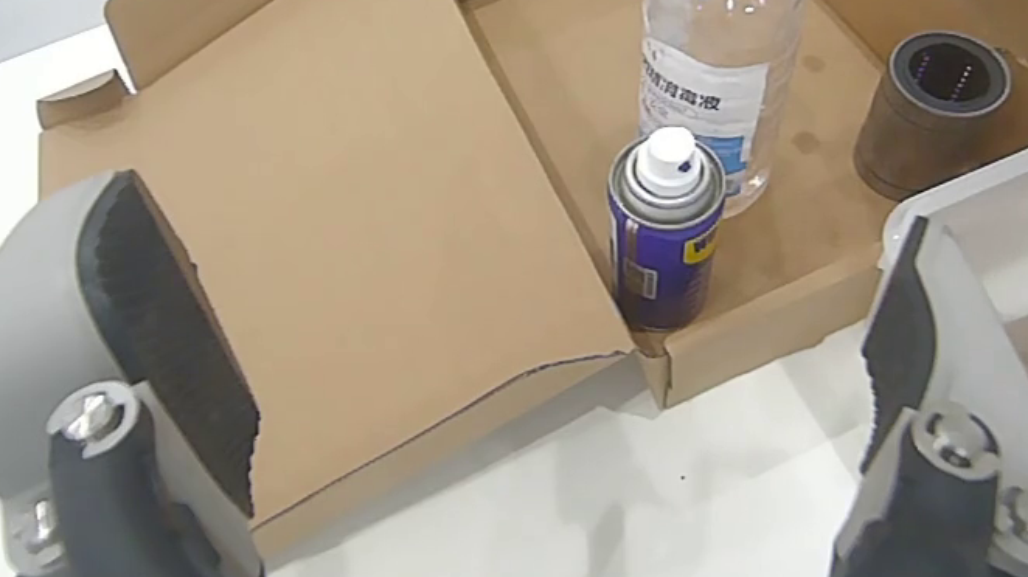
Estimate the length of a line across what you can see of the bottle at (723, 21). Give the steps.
Actual size ~ 5.9 cm
Opposite edges: (644, 10), (799, 32)
Size in the image = sqrt((799 - 644)**2 + (32 - 10)**2) = 157 px
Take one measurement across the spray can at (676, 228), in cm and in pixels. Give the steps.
Actual size ~ 3.9 cm
Opposite edges: (612, 228), (716, 228)
Size in the image = 716 - 612 = 104 px
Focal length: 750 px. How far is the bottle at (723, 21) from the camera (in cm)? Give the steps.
Distance = focal length * actual size / size in the image = 750 * 5.9 / 157 = 28.2 cm
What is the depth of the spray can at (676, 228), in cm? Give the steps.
Distance = focal length * actual size / size in the image = 750 * 3.9 / 104 = 28.1 cm
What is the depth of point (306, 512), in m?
0.250
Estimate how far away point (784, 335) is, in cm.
31.0
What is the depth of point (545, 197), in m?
0.314
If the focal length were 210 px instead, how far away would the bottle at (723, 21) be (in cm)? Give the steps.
Distance = focal length * actual size / size in the image = 210 * 5.9 / 157 = 7.9 cm
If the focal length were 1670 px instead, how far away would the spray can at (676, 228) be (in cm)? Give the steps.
Distance = focal length * actual size / size in the image = 1670 * 3.9 / 104 = 62.6 cm
